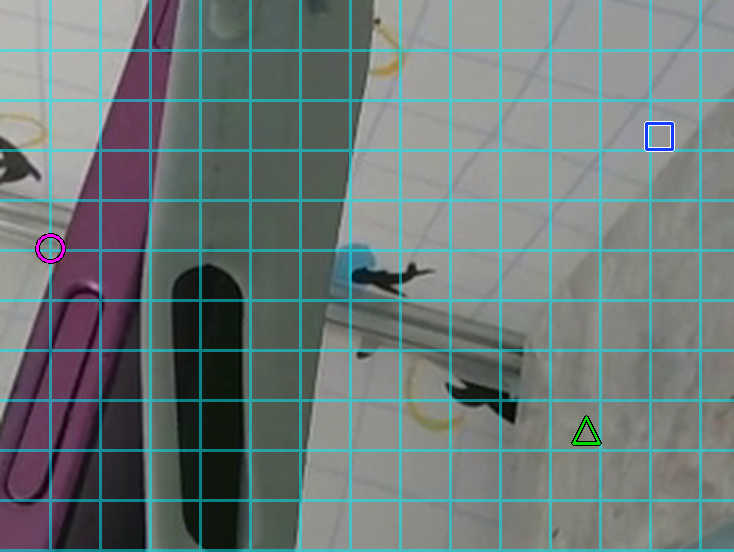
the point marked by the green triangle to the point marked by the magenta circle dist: 494 mm
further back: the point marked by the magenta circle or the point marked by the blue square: the point marked by the magenta circle
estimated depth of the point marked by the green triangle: 712 mm
